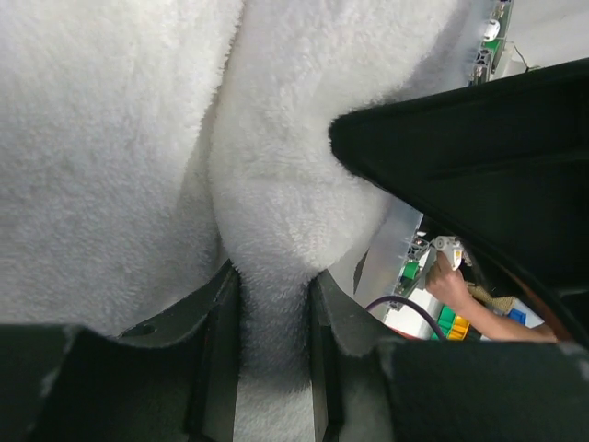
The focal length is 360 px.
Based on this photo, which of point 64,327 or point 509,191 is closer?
point 64,327

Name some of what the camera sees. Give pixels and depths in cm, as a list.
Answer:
- towel [277,176]: 12.2 cm

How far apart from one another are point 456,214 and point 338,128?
46mm

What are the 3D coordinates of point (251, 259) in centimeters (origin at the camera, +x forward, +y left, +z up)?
(12.5, 1.4, -1.2)

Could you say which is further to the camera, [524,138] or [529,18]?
[529,18]

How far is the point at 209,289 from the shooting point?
0.345ft

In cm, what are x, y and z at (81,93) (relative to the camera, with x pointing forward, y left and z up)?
(9.6, 5.7, 3.5)

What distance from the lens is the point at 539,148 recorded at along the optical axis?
0.342ft

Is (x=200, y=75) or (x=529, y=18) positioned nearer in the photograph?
(x=200, y=75)

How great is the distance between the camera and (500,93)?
0.339 ft

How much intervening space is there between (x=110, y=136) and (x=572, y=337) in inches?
5.88

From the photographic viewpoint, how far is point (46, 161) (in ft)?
0.310

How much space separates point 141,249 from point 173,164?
0.108 ft

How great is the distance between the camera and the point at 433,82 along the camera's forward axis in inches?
4.93

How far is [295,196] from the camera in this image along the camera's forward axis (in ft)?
0.401

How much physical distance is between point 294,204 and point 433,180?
0.046 meters

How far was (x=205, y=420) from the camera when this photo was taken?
0.074 metres

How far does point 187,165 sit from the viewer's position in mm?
132
